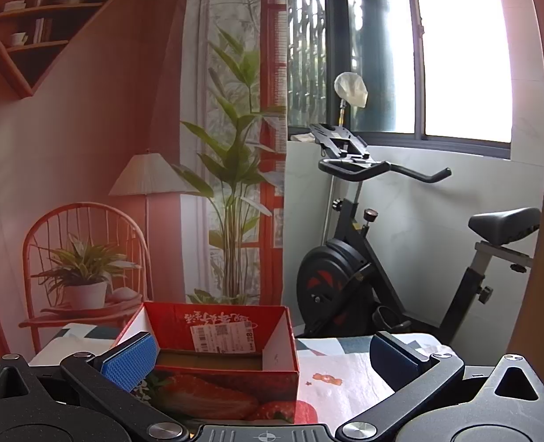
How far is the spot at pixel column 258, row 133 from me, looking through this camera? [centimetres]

Maybe 110.9 centimetres.

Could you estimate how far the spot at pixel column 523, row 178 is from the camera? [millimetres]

The spot at pixel column 523, row 178 sits about 896 millimetres away.

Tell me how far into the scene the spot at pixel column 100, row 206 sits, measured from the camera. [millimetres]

It's 883 millimetres away.

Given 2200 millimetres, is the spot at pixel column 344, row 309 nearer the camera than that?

Yes

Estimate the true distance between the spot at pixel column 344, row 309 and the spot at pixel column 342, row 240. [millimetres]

About 291 millimetres.

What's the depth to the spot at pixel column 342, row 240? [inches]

It's 53.3 inches away.

